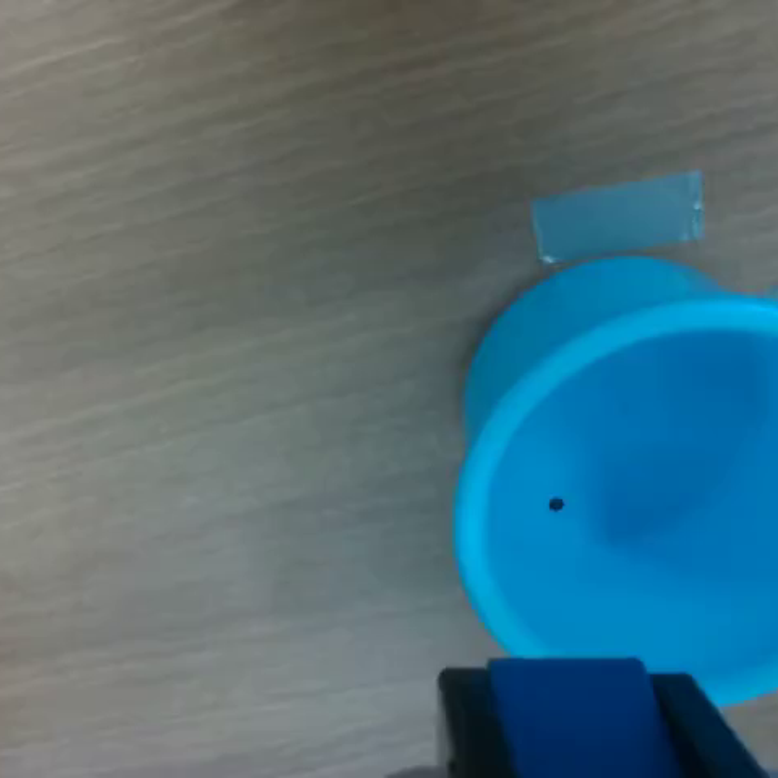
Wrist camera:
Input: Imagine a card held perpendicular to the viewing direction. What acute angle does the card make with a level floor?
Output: 21 deg.
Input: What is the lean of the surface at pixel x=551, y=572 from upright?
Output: 1 deg.
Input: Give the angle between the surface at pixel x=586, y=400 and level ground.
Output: 2 deg.
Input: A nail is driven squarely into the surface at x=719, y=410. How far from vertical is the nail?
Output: 18 deg.
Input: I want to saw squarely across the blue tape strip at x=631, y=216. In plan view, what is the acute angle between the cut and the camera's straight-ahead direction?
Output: 8 deg.
